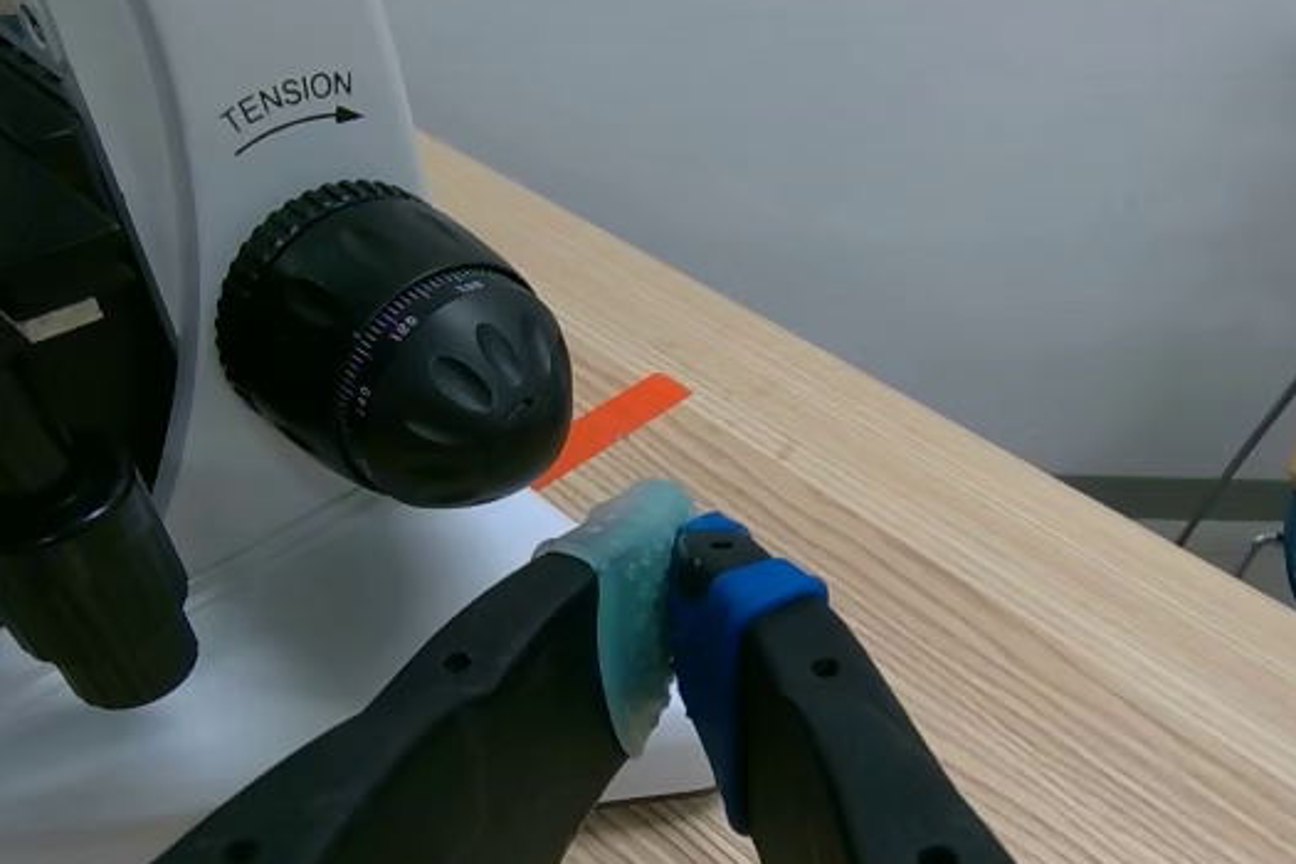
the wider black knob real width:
7 centimeters.
